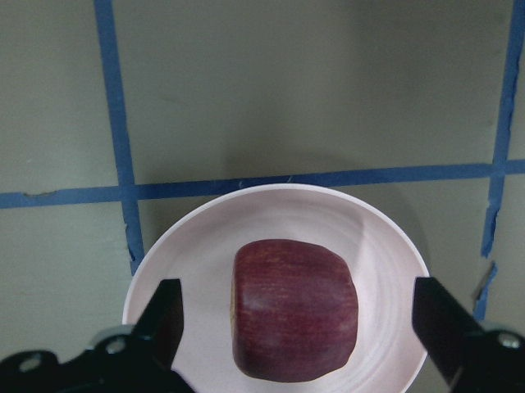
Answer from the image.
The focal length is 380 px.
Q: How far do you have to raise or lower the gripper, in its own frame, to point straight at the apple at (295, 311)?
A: The up/down move of the end effector in its own frame that lines it up with the apple at (295, 311) is 21 mm down.
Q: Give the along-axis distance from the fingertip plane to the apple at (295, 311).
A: In the gripper's forward direction, the gap from the tips to the apple at (295, 311) measures 20 mm.
